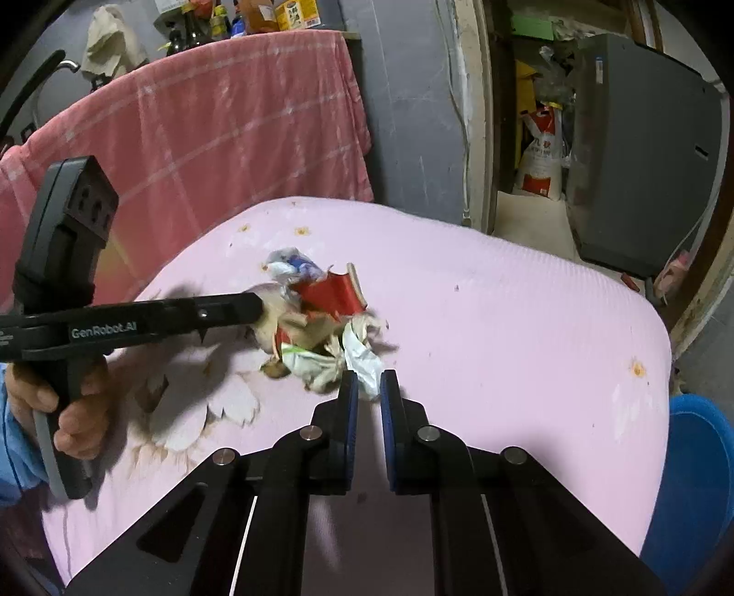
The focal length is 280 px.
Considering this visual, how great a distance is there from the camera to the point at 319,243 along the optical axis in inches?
9.08

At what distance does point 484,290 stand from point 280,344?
125mm

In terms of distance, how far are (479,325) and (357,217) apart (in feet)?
0.513

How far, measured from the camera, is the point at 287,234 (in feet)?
0.802

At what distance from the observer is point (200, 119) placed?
0.816 ft

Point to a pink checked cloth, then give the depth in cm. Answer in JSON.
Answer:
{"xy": [207, 138], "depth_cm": 26.9}

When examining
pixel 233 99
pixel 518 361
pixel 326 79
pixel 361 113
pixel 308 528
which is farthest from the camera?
pixel 361 113

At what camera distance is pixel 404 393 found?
5.17 inches

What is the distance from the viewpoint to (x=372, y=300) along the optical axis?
179mm

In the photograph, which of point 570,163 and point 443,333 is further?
point 570,163

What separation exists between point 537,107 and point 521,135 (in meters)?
0.189

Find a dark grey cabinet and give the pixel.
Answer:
(642, 151)

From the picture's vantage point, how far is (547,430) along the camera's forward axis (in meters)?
0.098

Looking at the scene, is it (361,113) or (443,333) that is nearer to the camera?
(443,333)

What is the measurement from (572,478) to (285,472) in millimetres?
116

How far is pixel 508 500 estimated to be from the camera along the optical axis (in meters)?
0.049

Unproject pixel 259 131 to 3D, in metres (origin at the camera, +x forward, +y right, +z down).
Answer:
(0.330, -0.150, -0.250)

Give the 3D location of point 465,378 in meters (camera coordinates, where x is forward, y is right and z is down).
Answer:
(0.129, 0.050, 0.036)

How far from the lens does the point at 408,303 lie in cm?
17.2

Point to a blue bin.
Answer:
(693,482)
